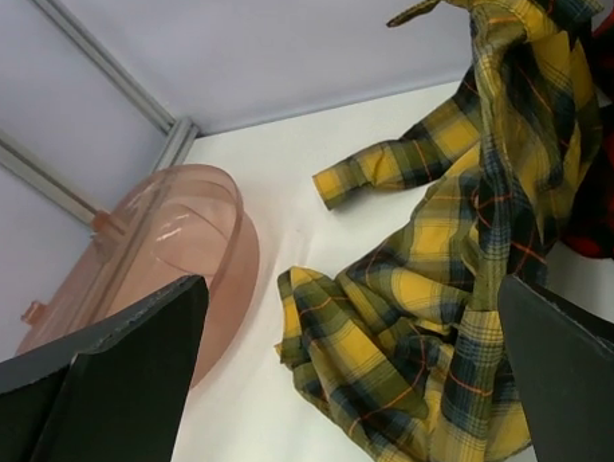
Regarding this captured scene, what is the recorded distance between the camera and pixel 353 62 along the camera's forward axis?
892mm

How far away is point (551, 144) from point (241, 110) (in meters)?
0.827

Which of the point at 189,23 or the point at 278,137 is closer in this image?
the point at 189,23

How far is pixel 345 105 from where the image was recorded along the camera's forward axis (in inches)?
38.04

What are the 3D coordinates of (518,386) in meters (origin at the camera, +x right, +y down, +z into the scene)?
(0.054, 0.040, 0.131)

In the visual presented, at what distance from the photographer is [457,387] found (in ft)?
1.058

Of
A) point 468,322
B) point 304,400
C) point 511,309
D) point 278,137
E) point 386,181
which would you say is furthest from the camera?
point 278,137

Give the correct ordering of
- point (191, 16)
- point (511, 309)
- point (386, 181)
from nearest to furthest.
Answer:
point (511, 309) < point (386, 181) < point (191, 16)

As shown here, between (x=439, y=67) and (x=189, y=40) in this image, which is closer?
(x=439, y=67)

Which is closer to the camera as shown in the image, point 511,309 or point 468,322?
point 511,309

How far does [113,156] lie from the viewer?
1.070 metres

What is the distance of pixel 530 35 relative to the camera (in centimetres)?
28.0

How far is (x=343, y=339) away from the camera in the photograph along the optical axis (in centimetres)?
57.0

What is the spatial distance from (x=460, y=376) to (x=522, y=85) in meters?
0.183

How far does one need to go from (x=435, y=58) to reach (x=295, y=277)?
441 millimetres

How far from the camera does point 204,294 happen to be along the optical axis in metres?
0.156

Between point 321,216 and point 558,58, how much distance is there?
0.506 meters

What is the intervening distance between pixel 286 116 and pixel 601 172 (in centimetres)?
64.1

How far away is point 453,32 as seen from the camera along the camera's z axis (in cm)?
78.3

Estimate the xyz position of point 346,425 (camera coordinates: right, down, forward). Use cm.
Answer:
(3.8, 18.3, 50.0)

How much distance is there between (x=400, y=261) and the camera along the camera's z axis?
0.605 metres

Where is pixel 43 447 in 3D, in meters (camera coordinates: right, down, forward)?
(-0.037, 0.031, 0.078)

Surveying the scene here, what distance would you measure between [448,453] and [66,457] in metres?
0.324
